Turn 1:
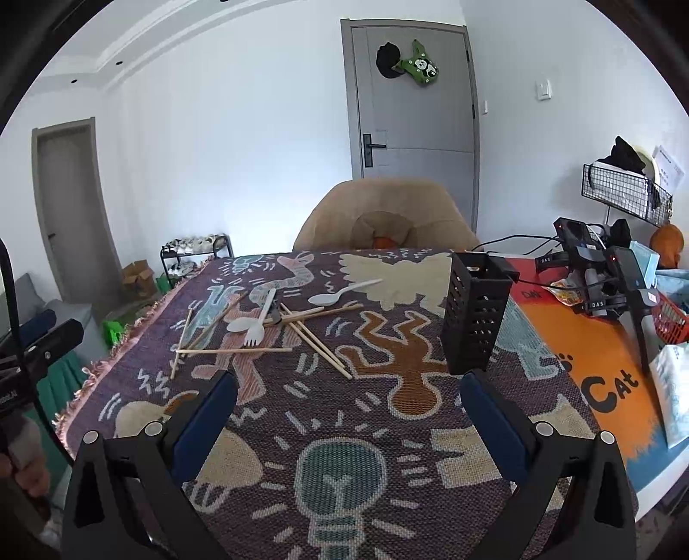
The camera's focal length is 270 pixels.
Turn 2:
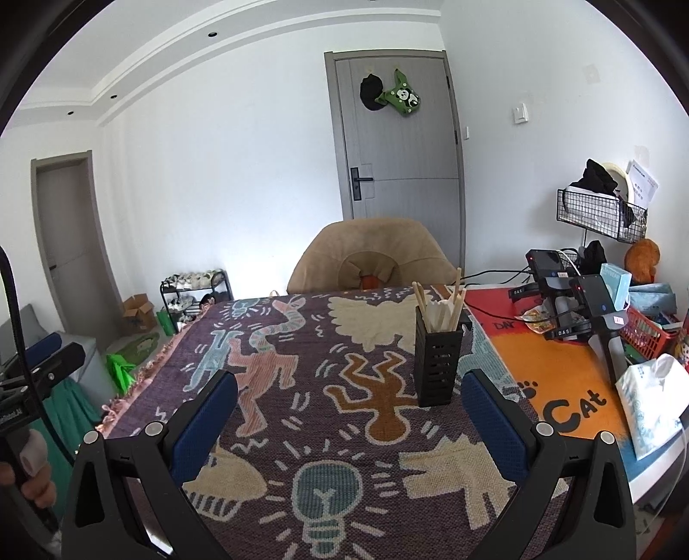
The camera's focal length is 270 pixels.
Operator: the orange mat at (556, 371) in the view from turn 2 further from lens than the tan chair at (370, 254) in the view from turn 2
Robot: no
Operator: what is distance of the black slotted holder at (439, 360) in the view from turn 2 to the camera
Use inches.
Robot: 11.8
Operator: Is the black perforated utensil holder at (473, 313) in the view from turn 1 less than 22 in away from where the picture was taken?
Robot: yes
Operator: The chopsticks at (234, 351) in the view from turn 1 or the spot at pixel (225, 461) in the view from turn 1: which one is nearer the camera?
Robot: spot at pixel (225, 461) in the view from turn 1
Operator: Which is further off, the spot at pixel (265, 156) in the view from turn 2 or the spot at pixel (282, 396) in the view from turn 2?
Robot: spot at pixel (265, 156) in the view from turn 2
